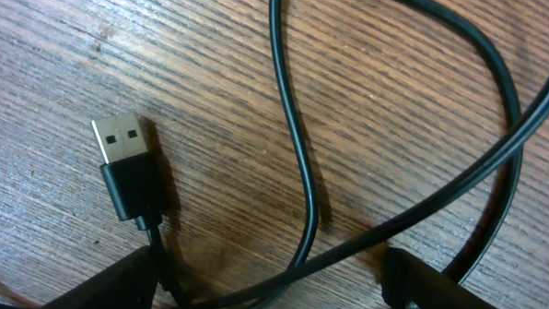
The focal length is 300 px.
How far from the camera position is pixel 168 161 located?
0.309 ft

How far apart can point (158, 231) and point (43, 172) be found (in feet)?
0.136

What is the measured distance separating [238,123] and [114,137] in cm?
3.8

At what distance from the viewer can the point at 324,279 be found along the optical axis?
0.325 feet

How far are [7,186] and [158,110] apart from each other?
0.182 ft

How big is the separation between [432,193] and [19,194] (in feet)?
0.437

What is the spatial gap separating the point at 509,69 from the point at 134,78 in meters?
0.116

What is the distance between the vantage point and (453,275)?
0.099m

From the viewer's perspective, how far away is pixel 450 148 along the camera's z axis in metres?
0.094

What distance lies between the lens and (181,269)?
0.324 ft

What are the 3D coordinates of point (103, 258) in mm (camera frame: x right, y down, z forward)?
(-56, 34, 98)

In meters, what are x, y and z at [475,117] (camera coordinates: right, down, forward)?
(0.063, -0.012, 0.093)

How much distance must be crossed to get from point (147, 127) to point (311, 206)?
57mm

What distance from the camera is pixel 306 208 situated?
96 mm

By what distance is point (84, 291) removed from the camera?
0.210 ft

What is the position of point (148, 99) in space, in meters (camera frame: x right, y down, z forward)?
(-0.039, -0.017, 0.092)

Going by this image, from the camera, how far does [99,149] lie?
94mm

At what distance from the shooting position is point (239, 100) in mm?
92
